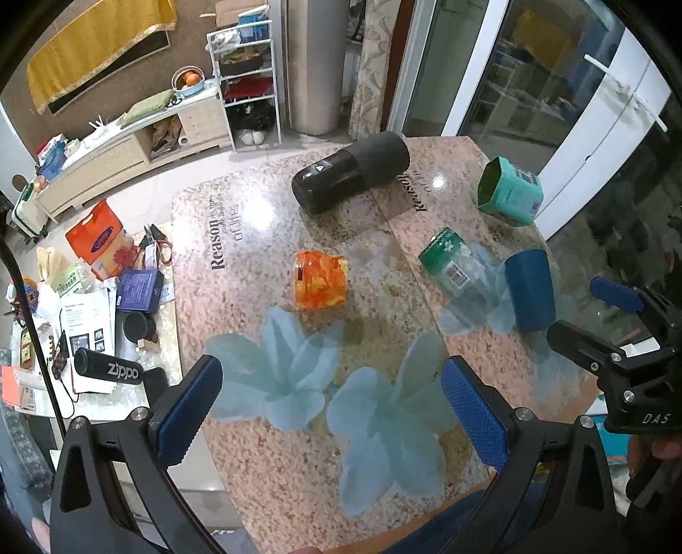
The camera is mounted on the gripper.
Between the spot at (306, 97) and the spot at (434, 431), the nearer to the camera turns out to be the spot at (434, 431).
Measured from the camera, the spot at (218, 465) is 0.232 m away.
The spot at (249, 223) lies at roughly 0.355 m from the camera.
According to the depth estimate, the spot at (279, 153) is 1.417 m from the camera.
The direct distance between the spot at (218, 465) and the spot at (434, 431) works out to 0.263 m.
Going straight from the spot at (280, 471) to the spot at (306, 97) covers 1.597 m.
